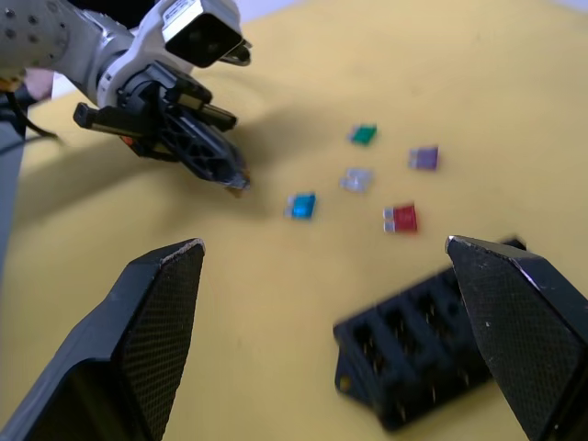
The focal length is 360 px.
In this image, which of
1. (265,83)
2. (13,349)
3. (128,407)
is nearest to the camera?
(128,407)

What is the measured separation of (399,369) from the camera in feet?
0.46

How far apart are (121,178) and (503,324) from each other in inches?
11.63

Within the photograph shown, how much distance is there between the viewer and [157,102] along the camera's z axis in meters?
0.25

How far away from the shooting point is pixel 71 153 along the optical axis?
1.107ft

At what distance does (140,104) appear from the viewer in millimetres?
244

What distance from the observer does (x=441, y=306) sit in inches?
5.84

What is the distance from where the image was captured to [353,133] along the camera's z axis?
0.28 m

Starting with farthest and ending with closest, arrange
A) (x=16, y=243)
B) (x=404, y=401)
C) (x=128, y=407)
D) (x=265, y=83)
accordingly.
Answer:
(x=265, y=83) > (x=16, y=243) > (x=404, y=401) > (x=128, y=407)

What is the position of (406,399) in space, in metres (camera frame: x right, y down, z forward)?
(0.044, 0.071, 0.140)

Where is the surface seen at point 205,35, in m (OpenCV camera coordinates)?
(-0.063, -0.129, 0.250)

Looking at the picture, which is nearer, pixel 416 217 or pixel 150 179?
pixel 416 217

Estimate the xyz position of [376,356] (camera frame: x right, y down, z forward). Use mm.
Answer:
(33, 56, 145)

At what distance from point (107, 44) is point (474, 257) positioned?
0.973ft

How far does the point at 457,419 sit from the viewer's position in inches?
5.79

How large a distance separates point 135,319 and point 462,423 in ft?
0.47

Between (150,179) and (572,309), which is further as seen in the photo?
(150,179)

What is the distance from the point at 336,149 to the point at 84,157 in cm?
23.5

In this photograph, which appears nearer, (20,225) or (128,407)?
(128,407)

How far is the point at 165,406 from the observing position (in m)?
0.07

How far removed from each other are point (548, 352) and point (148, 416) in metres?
0.07

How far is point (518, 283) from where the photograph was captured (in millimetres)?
72

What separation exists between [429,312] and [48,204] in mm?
304
